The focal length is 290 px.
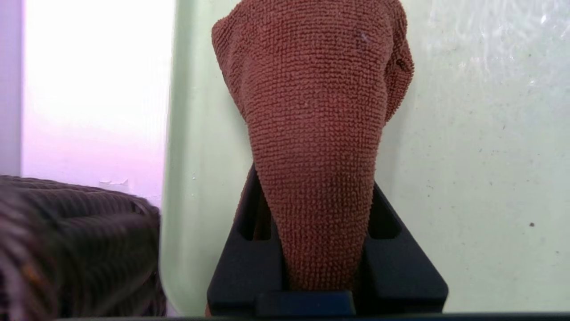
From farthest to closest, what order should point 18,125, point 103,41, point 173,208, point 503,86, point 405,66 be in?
point 18,125
point 103,41
point 173,208
point 503,86
point 405,66

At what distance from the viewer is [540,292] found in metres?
0.116

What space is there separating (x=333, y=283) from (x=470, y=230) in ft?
0.286

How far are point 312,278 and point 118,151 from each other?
7.36 inches

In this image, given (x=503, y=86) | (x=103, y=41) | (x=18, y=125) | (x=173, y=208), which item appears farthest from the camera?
(x=18, y=125)

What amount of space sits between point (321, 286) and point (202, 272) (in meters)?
0.123

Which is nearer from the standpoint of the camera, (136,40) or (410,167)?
(410,167)

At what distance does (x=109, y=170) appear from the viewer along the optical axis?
0.683 ft

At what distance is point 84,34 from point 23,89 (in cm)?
7.6

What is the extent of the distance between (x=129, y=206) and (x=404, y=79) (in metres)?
0.158

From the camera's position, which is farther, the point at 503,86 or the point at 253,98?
the point at 503,86

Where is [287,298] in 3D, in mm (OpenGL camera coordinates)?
(1, -29, -61)

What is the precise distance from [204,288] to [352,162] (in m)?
0.145

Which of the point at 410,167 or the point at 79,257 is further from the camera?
the point at 410,167

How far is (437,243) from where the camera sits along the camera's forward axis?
0.129m

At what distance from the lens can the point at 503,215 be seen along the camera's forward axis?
11.9 centimetres

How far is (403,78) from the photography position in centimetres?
10.0

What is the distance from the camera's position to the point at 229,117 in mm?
164

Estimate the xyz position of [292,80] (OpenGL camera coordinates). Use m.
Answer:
(0.002, 0.018, -0.065)

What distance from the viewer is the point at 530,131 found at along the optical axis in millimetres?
115

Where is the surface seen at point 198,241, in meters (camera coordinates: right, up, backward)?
(-0.052, -0.048, -0.174)

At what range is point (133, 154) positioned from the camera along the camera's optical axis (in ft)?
0.651

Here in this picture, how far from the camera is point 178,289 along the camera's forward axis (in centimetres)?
17.5
